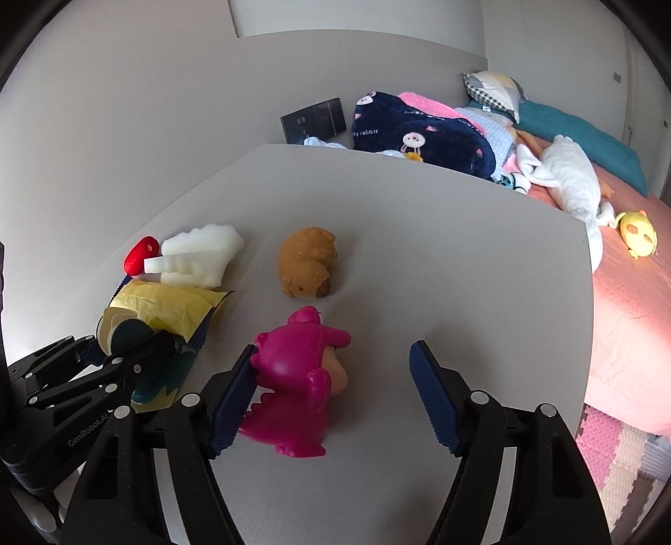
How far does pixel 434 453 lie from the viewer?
0.09 meters

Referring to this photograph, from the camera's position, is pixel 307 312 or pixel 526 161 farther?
pixel 526 161

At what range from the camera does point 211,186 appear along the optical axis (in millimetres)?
325

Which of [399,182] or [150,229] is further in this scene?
[150,229]

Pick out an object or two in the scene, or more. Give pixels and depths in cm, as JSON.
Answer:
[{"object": "table", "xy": [440, 260], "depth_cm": 16.5}, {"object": "pink toy", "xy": [294, 386], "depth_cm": 9.4}]

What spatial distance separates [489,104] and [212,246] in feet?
5.66

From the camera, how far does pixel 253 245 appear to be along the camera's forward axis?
0.21 metres

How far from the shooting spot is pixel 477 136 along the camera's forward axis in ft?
1.22

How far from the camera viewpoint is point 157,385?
123mm

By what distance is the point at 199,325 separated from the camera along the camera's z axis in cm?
14.2

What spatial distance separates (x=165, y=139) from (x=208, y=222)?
0.18 m

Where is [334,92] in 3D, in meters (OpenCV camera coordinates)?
(-0.002, -0.426, 0.464)

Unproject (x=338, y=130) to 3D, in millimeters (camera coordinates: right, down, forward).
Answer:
(6, -343, 514)

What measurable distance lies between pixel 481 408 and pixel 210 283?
171 millimetres

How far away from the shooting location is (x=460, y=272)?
0.512ft

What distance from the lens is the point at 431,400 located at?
0.08 metres

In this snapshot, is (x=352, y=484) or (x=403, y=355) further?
(x=403, y=355)

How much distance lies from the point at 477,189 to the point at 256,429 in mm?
262
